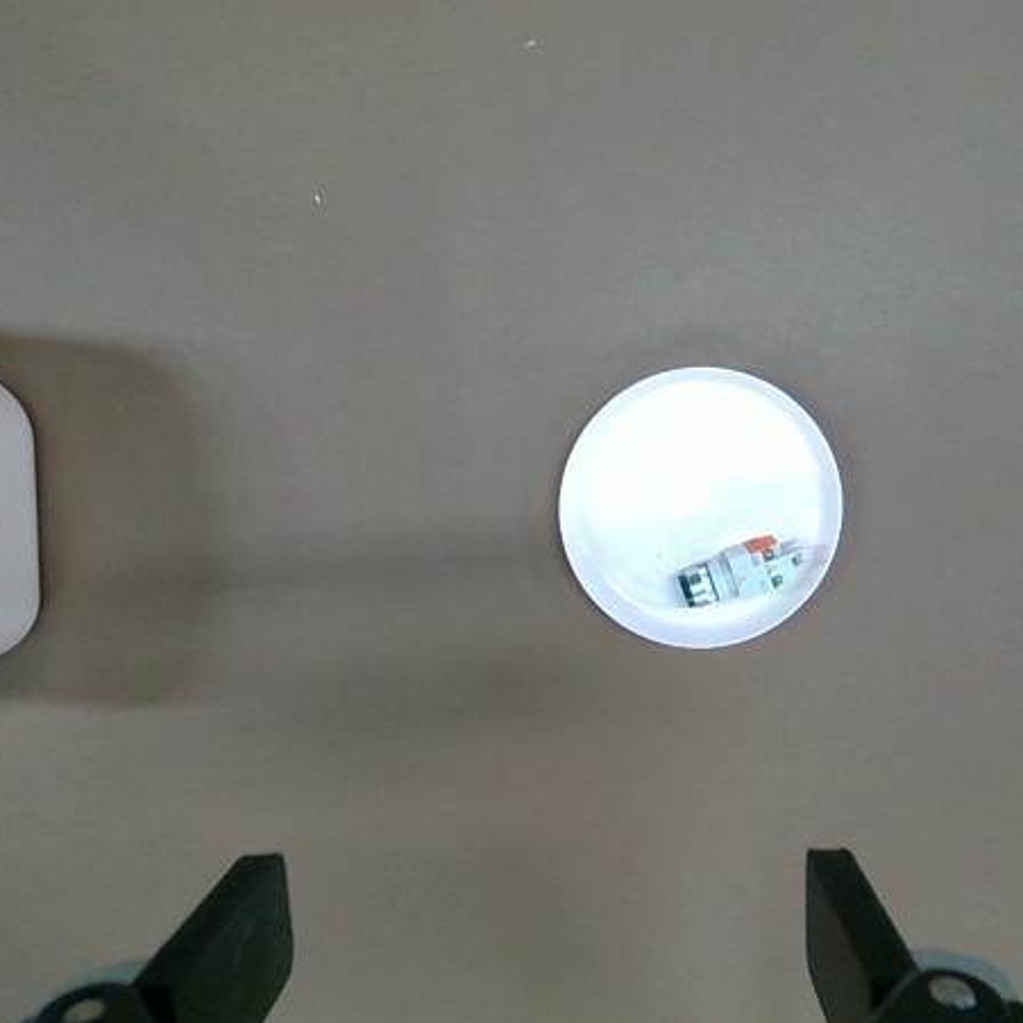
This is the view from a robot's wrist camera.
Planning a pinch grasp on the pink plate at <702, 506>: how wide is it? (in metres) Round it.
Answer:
0.19
